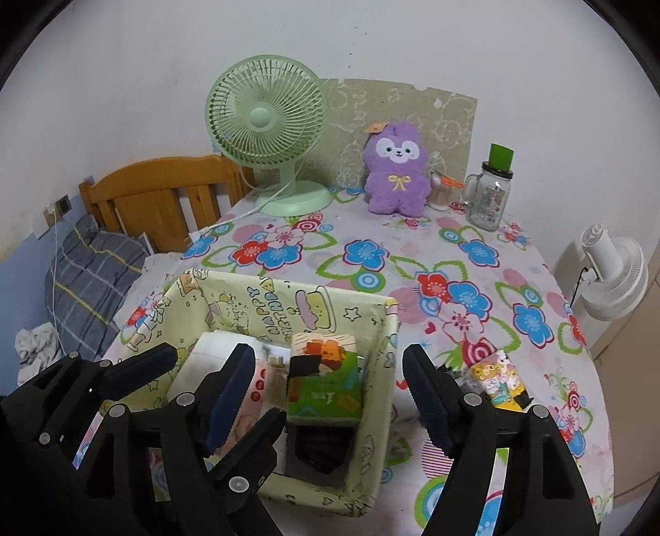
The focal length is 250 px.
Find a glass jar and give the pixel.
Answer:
(488, 193)

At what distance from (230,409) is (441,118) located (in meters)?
0.654

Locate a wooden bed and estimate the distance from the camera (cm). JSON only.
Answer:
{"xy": [164, 198], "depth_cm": 70.3}

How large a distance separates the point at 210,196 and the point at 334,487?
77.0 cm

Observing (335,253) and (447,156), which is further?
(447,156)

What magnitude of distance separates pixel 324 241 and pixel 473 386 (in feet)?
1.068

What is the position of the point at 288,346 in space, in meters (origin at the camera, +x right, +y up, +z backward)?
(-0.039, -0.063, -0.247)

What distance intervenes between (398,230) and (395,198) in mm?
74

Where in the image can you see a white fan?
(614, 271)

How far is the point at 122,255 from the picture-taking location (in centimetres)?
70.6

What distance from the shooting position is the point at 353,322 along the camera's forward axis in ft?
0.686

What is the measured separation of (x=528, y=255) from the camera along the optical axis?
1.352 feet

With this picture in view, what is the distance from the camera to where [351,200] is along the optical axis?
57.0cm

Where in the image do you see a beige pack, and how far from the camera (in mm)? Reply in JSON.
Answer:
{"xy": [275, 377], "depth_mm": 198}

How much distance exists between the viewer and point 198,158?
600mm

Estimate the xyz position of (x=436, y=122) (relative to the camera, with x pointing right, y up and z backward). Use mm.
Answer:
(257, 379, -475)

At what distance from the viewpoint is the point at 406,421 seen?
0.207 metres

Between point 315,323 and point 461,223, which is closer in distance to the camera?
point 315,323

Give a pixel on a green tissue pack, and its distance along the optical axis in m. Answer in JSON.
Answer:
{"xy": [324, 385], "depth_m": 0.172}

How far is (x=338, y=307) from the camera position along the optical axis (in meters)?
0.204

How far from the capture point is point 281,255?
1.339 ft

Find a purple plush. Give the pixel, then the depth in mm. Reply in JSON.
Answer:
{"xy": [395, 164], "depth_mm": 464}

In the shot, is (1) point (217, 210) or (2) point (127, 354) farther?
(1) point (217, 210)
